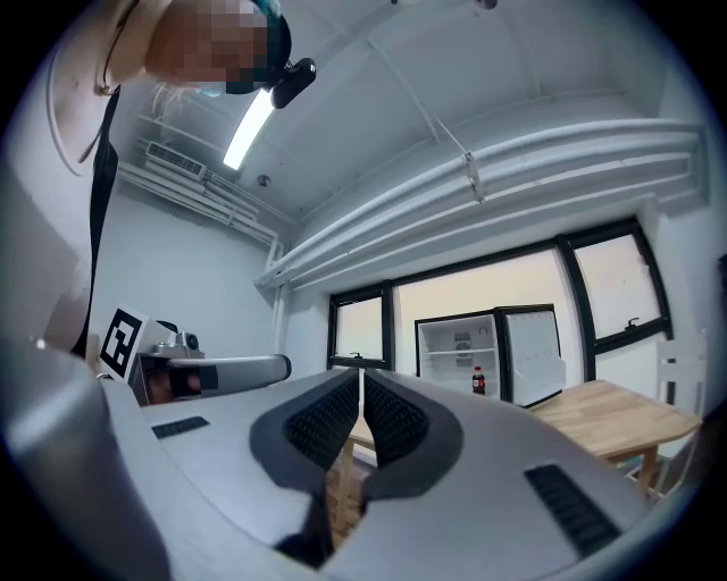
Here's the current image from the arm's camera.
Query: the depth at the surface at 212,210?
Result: 187.1 cm.
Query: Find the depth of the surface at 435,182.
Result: 89.4 cm.
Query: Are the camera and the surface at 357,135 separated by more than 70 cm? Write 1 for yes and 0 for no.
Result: 1
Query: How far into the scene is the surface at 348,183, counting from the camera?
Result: 224.7 cm.
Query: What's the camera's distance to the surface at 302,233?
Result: 267.2 cm.
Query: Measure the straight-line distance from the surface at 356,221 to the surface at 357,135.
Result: 128.9 cm.
